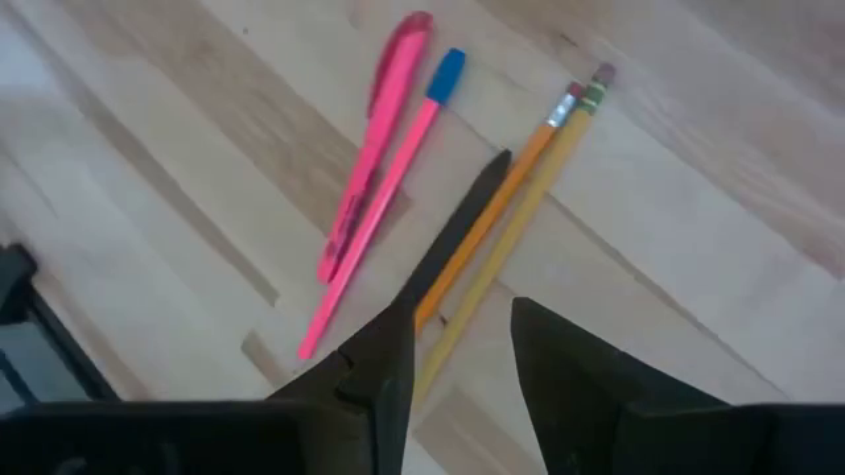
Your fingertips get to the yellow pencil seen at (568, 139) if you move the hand 0.052 metres to the right, 0.032 metres up and 0.091 metres forward.
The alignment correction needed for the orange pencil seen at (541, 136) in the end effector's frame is 0.041 metres to the right and 0.033 metres up.
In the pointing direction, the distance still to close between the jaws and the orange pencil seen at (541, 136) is 0.093 metres.
